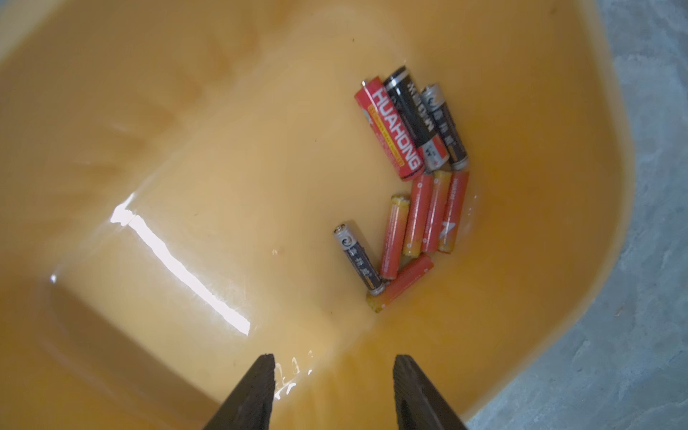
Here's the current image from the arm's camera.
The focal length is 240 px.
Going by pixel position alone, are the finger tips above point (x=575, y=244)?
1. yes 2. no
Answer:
2
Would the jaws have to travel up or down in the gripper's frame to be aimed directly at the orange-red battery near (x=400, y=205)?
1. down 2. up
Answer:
2
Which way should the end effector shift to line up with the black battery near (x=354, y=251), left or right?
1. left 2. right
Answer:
2
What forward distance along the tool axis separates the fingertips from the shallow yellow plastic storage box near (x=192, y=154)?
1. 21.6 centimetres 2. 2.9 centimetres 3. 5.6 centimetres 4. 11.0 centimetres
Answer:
3
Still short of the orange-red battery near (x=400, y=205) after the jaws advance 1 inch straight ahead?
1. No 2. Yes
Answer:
2
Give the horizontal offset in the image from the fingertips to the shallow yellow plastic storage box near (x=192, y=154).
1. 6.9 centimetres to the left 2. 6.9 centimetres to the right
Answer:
1
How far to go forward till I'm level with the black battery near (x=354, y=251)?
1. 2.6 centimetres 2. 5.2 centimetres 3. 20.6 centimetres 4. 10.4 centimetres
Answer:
2
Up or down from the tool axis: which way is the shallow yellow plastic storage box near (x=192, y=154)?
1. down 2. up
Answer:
2
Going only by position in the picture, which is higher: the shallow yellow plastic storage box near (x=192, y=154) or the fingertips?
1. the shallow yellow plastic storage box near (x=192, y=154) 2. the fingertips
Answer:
1
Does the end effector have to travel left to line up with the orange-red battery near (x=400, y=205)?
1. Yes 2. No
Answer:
2
